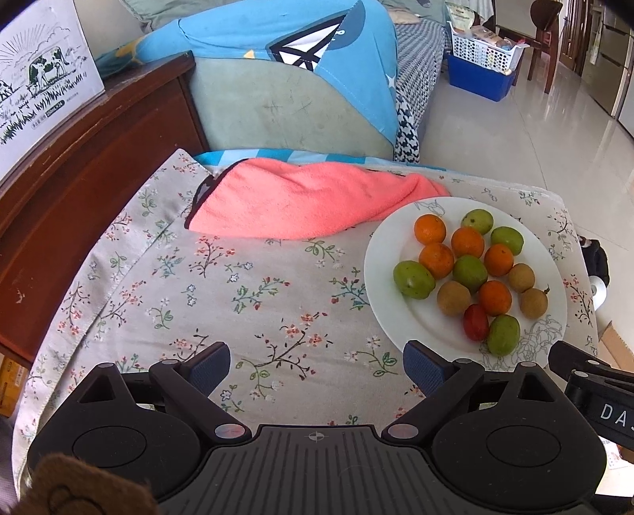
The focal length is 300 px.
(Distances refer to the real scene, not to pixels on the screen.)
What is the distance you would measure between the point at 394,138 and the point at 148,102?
35.1 cm

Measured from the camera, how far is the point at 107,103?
0.787 feet

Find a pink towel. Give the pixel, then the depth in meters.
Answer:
(309, 206), 0.295 meters

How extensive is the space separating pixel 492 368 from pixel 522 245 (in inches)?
5.26

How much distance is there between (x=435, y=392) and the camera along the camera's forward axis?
7.7 cm

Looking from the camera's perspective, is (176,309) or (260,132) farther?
(260,132)

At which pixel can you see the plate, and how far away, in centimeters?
(380, 254), 26.2 centimeters

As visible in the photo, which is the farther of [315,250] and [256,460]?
[315,250]

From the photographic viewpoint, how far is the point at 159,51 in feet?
1.079

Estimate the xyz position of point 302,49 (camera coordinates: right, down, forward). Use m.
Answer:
(-0.019, -0.275, 0.286)

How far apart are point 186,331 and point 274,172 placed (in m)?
0.210

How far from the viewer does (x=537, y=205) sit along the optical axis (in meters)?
0.300

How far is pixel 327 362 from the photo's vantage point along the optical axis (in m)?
0.221

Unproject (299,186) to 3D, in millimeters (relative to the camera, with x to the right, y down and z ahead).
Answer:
(-20, -96, 314)

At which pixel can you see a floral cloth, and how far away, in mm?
[254,285], 271 mm

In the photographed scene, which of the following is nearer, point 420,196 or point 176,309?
point 176,309

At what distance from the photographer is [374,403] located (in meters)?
0.198

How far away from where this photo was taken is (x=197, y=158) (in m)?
0.420

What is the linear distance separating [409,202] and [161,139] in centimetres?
35.5

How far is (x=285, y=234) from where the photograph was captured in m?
0.298
